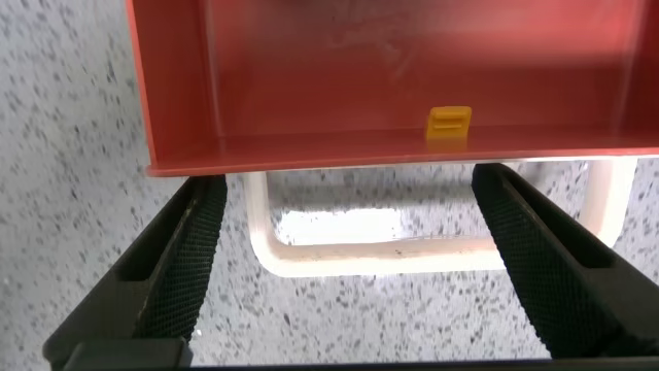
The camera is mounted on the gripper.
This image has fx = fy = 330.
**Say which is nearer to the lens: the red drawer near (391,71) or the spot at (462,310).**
red drawer near (391,71)

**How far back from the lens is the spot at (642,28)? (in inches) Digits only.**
5.8

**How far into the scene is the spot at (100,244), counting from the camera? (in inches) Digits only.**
7.0

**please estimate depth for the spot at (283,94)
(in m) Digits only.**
0.160

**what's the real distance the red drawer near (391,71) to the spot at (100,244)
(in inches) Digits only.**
7.0

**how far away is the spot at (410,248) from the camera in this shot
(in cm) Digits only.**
17.5

